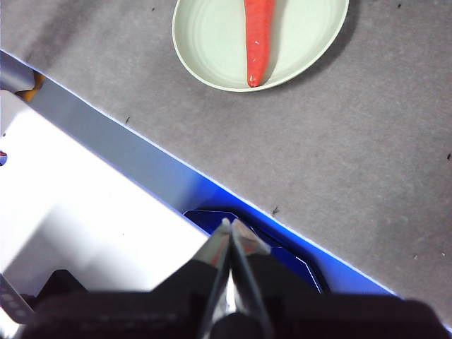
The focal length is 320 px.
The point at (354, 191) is 0.0 centimeters above the table.
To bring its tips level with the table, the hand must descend 19.1 centimeters.
